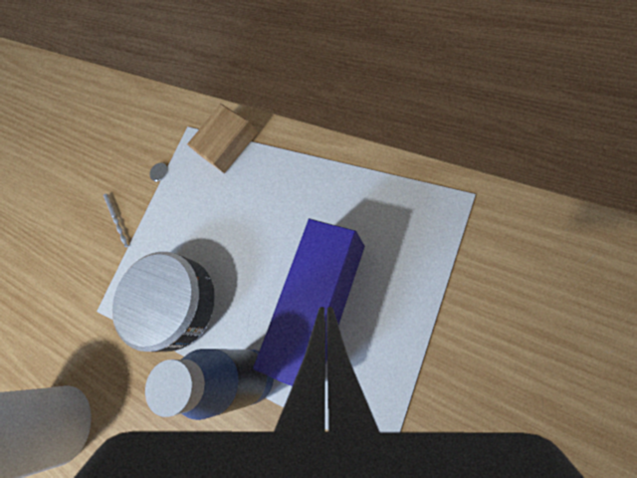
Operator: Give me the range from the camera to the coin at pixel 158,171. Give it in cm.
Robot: 39.3cm
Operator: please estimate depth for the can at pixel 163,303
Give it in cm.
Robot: 30.7cm
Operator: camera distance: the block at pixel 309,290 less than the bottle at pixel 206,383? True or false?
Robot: false
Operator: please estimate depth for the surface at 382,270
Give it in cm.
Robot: 30.1cm
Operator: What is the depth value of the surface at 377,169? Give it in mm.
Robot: 330mm
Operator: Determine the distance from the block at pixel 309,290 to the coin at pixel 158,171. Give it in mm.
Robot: 233mm
